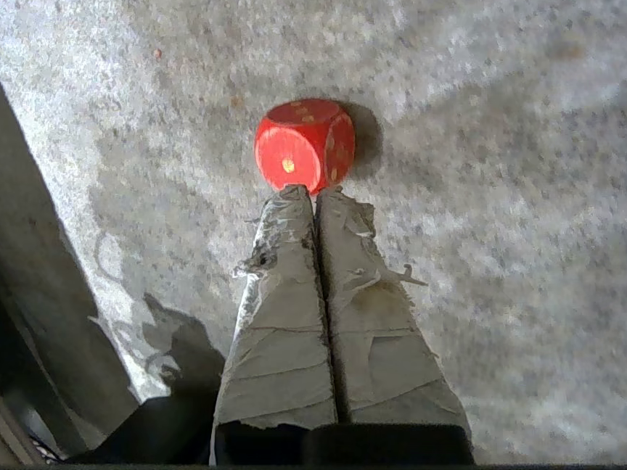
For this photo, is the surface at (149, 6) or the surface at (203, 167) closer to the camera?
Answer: the surface at (149, 6)
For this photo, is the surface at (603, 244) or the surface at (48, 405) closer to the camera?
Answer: the surface at (603, 244)
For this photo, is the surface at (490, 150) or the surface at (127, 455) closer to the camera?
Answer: the surface at (490, 150)
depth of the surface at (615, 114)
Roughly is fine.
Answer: 25 cm
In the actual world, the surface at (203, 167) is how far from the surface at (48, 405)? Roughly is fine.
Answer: 97 cm
